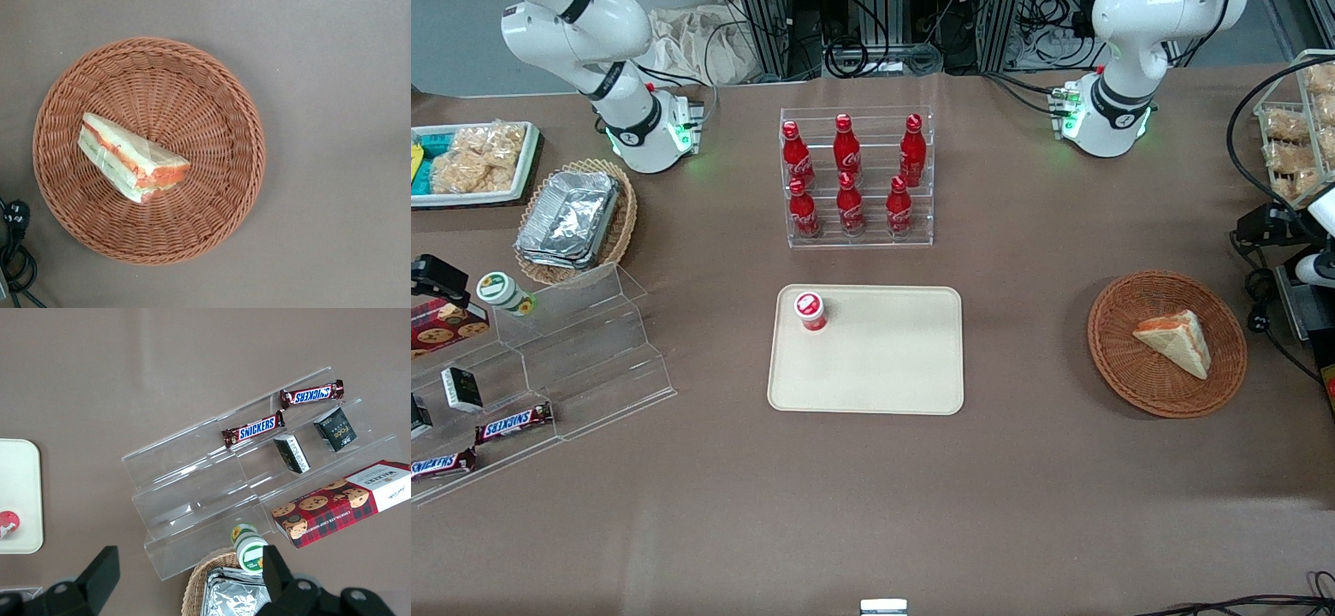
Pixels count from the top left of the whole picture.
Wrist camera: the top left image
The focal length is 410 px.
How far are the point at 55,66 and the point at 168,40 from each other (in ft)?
0.538

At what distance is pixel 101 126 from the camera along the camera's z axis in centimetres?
51.3

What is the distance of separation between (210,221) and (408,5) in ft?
1.249

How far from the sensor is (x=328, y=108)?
57.1 centimetres

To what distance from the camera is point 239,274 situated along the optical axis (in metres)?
0.614

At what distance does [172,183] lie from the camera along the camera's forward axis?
1.701 ft

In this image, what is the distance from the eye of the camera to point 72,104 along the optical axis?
52.7cm

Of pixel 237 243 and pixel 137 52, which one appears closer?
pixel 137 52

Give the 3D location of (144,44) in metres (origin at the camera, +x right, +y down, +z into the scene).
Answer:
(-0.075, -0.132, 0.494)

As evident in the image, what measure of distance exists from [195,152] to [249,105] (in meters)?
0.102

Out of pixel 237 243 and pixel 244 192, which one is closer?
pixel 244 192

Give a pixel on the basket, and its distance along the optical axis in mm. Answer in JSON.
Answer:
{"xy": [205, 89], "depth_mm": 537}

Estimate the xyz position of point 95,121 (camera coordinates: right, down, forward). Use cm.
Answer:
(-14.1, -4.1, 52.2)

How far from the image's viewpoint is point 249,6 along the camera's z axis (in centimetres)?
54.1

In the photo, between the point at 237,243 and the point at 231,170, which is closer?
the point at 231,170

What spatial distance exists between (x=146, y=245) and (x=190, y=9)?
31.9cm

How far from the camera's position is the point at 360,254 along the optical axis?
616mm

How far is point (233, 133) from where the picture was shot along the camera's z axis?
0.551 meters
